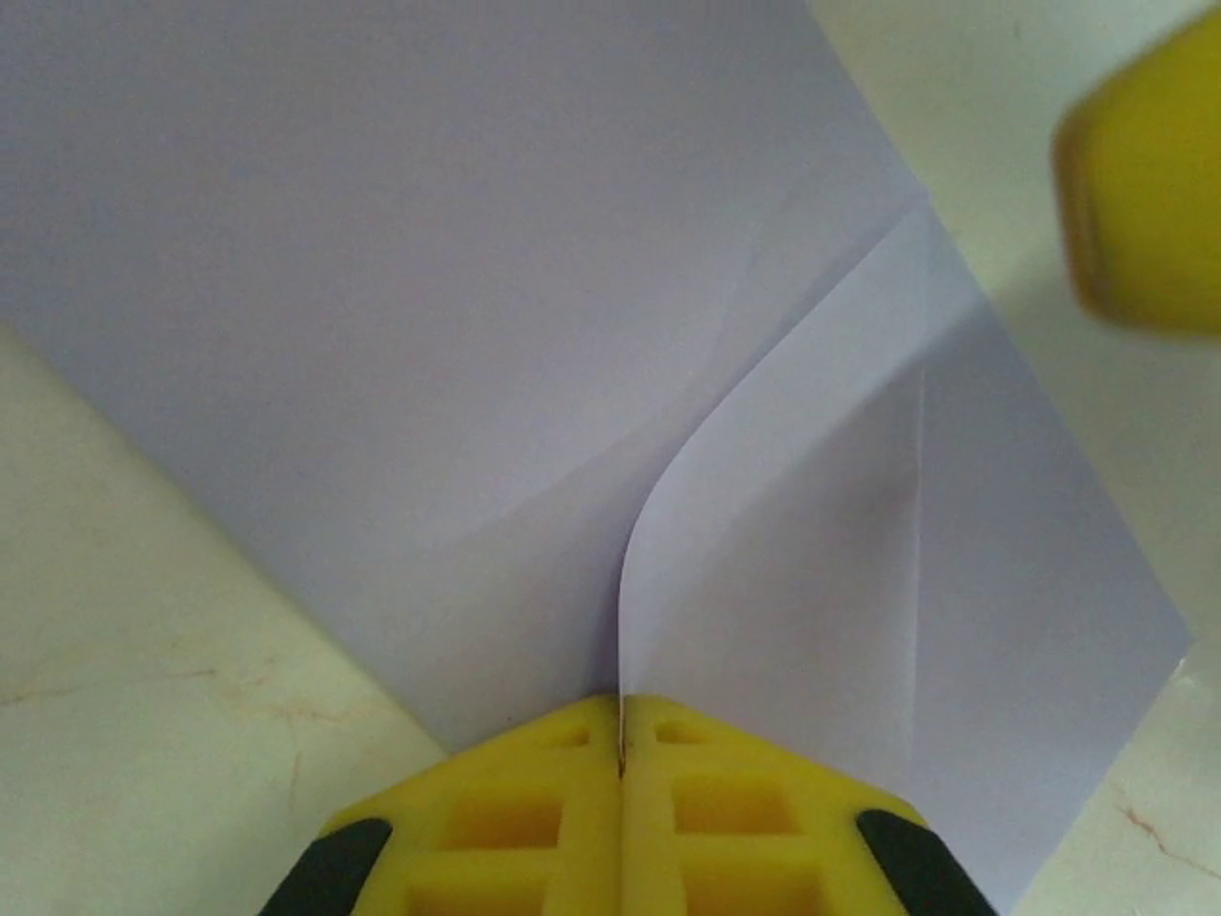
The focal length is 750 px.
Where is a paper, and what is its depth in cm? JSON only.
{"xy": [413, 271], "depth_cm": 8.5}
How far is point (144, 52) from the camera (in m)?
0.075
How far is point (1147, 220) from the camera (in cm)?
4.3
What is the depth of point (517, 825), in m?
0.073
